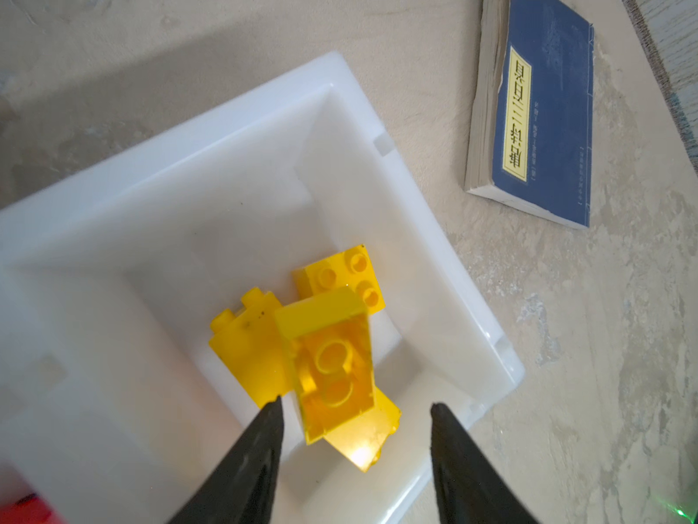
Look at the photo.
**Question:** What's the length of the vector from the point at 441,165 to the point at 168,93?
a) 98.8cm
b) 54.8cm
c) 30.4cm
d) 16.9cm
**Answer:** d

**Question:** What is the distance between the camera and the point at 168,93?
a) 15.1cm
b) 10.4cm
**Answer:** a

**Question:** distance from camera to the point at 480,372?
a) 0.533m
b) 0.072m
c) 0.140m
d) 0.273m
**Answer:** c

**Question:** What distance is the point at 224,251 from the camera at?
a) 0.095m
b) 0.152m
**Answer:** b

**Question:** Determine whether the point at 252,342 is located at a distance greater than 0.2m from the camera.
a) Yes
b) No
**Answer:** b

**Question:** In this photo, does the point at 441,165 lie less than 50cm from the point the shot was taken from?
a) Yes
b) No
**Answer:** a

